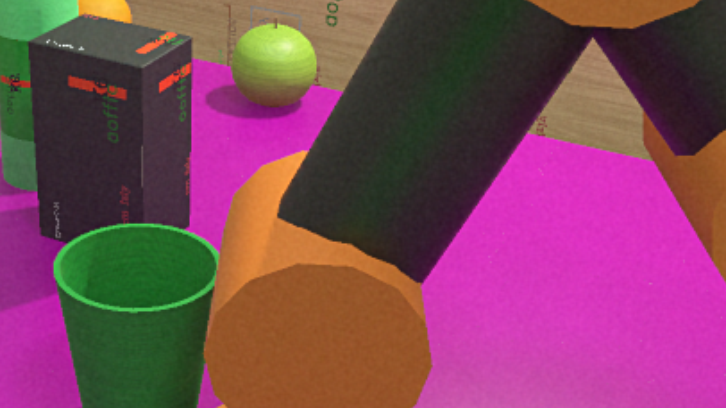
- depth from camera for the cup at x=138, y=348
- 50.7 cm
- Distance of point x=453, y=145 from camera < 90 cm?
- yes
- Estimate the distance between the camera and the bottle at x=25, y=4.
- 72.1 cm
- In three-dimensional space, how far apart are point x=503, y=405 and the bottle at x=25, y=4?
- 40.3 cm
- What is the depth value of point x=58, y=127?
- 68.7 cm
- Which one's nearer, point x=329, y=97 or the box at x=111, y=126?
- the box at x=111, y=126
